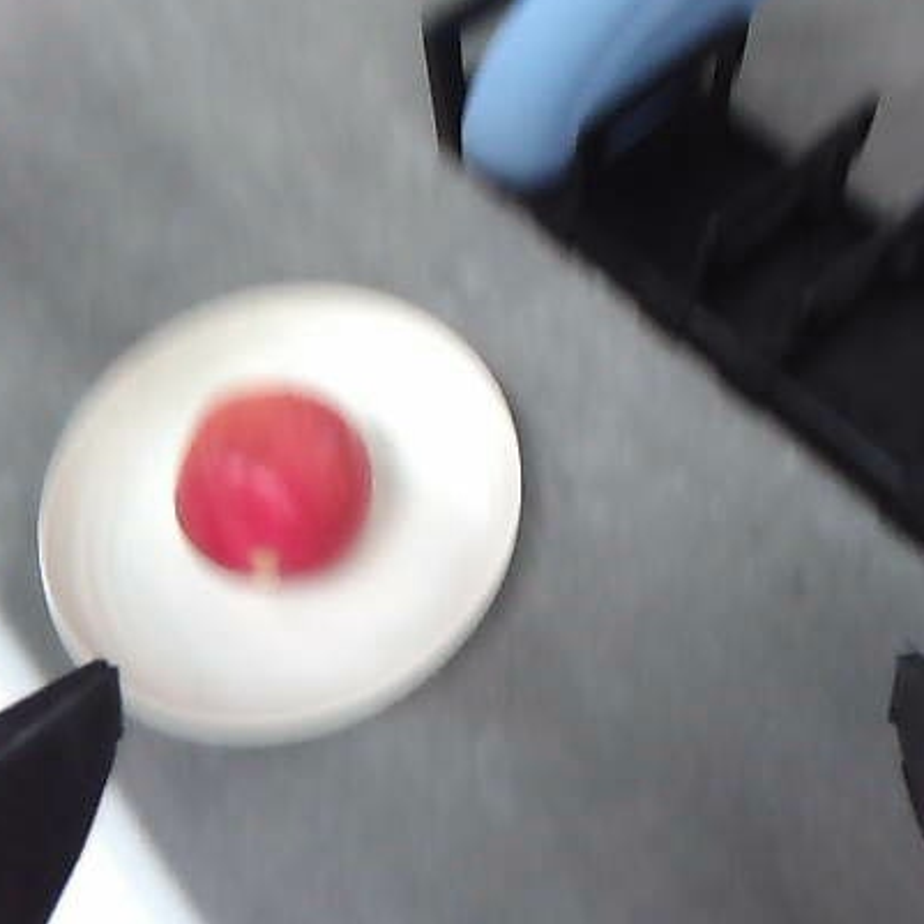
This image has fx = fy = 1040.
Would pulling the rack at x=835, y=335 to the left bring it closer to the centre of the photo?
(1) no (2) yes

2

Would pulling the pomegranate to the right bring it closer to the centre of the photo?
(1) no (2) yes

2

